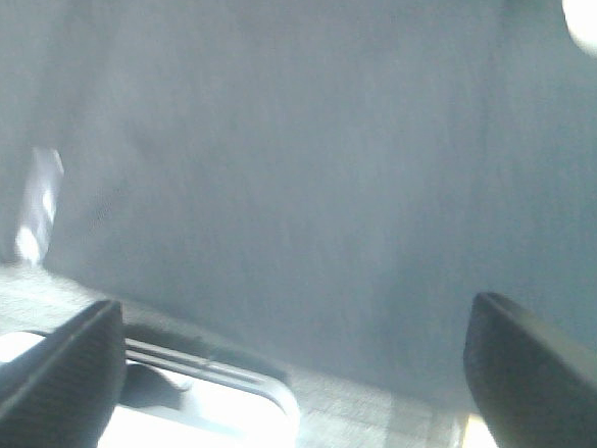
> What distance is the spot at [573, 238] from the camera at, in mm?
360 mm.
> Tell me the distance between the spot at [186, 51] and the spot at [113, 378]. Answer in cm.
33.9 cm.
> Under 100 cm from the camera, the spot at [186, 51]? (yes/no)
Yes.
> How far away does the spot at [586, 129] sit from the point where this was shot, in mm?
367 mm.
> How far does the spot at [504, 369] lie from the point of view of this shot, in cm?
10.4 cm.
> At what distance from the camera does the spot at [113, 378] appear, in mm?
112 mm.
